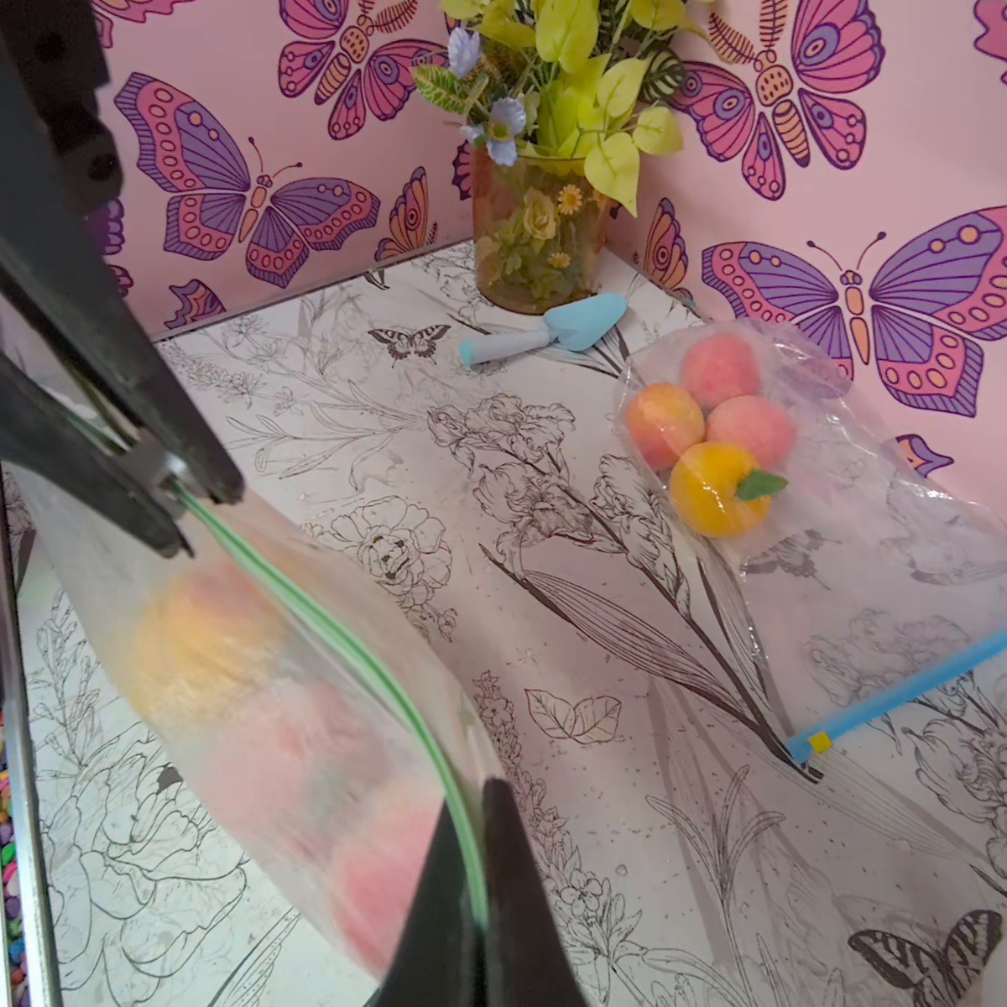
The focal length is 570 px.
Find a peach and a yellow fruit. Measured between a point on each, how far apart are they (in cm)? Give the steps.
Peach: at (661, 414), depth ≈ 46.7 cm
Yellow fruit: at (712, 466), depth ≈ 43.4 cm
Offset across the image ≈ 5.1 cm
Depth offset = 46.7 − 43.4 = 3.3 cm
Straight-line distance = √(offset across the image² + depth offset²) = √(5.1² + 3.3²) = 6.1 cm
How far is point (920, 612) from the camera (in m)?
0.437
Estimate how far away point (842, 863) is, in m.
0.339
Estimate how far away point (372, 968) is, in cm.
10.5
